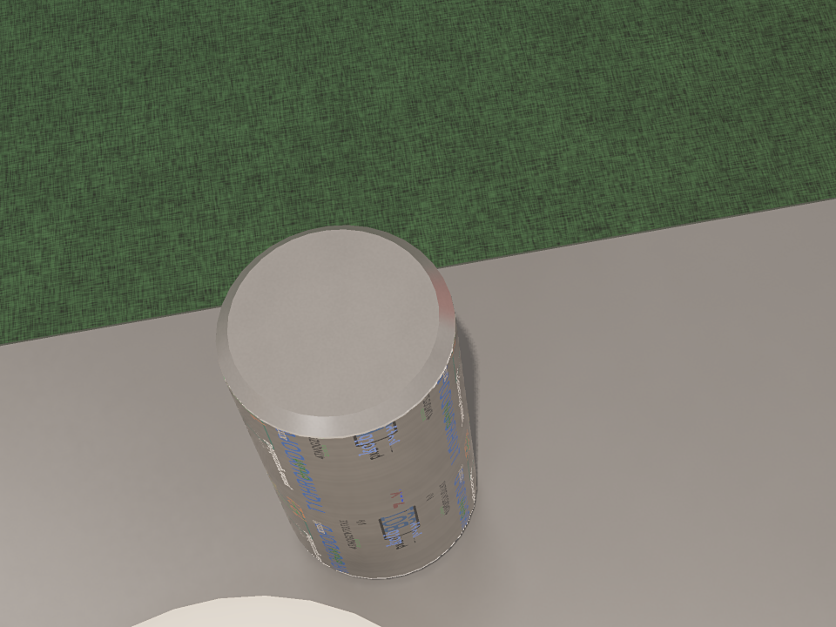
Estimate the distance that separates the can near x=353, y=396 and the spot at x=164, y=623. The direct distance between the can near x=353, y=396 and the spot at x=164, y=623 works out to 134 millimeters.
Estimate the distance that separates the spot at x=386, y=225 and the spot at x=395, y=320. The direct distance between the spot at x=386, y=225 and the spot at x=395, y=320 works out to 953 millimeters.
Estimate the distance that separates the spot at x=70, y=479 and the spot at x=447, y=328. The direct distance between the spot at x=70, y=479 and the spot at x=447, y=328 works out to 186 millimeters.
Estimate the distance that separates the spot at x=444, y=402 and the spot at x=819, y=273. The direct distance between the spot at x=444, y=402 and the spot at x=819, y=273 works out to 190 millimeters.
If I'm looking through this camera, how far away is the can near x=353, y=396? From the lens, the can near x=353, y=396 is about 379 millimeters away.
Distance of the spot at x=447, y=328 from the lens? The depth of the spot at x=447, y=328 is 388 millimeters.
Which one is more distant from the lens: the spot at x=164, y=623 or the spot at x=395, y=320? When the spot at x=164, y=623 and the spot at x=395, y=320 are compared by camera distance, the farther is the spot at x=164, y=623.
